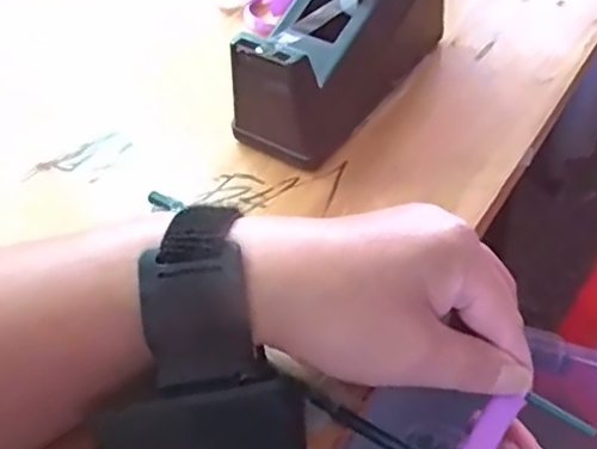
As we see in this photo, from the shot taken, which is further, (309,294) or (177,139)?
(177,139)

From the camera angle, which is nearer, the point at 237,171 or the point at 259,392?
the point at 259,392

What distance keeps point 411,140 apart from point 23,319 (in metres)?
0.23

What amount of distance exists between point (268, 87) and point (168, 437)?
177 millimetres

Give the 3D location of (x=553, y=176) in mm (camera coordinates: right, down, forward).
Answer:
(465, -88, 1193)

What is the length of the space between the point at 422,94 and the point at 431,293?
0.20 metres

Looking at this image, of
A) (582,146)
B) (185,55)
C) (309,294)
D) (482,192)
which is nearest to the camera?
(309,294)

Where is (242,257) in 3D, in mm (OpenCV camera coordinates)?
(-19, 11, 233)

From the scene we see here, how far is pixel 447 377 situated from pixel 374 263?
0.171ft

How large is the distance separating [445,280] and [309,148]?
0.14 meters

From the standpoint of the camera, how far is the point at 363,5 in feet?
1.19

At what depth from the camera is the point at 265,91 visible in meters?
0.35

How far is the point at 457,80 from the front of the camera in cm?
40.7

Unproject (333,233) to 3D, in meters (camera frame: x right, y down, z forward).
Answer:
(0.013, 0.003, 0.241)

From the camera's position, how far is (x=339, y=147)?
1.226 feet

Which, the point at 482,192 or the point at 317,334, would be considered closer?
the point at 317,334

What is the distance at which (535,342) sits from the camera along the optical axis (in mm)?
791

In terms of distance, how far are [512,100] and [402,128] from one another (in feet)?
0.23

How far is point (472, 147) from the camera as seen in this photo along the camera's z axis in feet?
1.21

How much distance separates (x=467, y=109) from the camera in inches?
15.35

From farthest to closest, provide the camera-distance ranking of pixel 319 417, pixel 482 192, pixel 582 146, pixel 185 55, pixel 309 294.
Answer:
pixel 582 146
pixel 185 55
pixel 482 192
pixel 319 417
pixel 309 294

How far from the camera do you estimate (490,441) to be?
25.4 centimetres

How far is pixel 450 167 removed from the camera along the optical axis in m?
0.36
